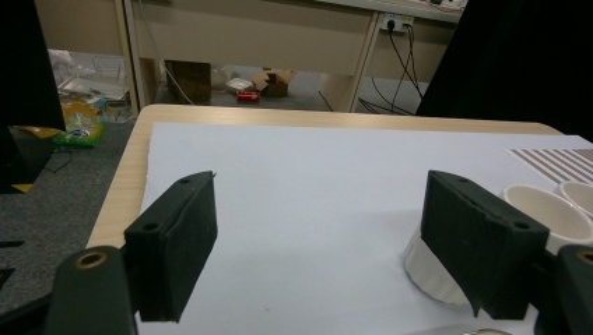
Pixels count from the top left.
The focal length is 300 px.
Input: Taking depth into account, what's the distance between the surface at [358, 109] and the surface at [416, 302]?
A) 2.02 metres
B) 1.38 metres
Output: A
Input: How far back from the lens is the surface at [185, 110]?
A) 0.29 metres
B) 0.44 metres
Output: B
Input: At what distance from the camera does the surface at [560, 186] appear?
A) 0.26 metres
B) 0.14 metres
Output: A
Input: Estimate depth: the surface at [203, 21].
A) 1.42 metres
B) 0.66 metres
Output: A
Input: how far apart the surface at [466, 16] and the surface at [185, 110]
A) 6.41 metres
B) 0.65 metres
C) 1.39 metres
D) 2.99 metres
Output: C
